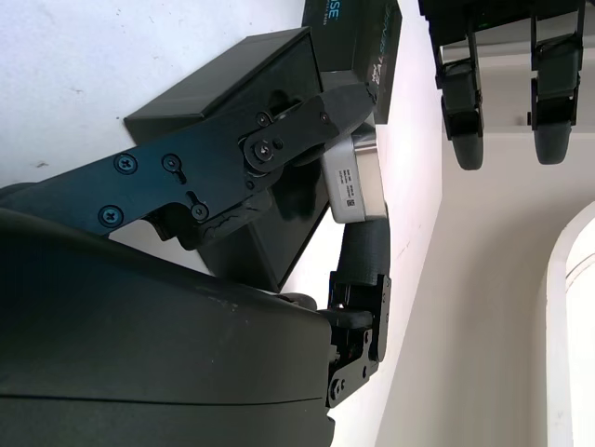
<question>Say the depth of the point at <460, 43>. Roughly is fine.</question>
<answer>Looks like 24 cm.</answer>
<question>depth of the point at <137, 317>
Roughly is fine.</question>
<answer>Approximately 6 cm.</answer>
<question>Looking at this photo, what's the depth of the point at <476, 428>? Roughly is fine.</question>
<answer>It's 69 cm away.</answer>
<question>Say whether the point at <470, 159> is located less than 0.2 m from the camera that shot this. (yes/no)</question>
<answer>No.</answer>
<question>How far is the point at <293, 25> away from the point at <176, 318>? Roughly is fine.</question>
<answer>About 21 cm.</answer>
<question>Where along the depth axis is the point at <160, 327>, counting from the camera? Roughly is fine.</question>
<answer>Estimated at 6 cm.</answer>
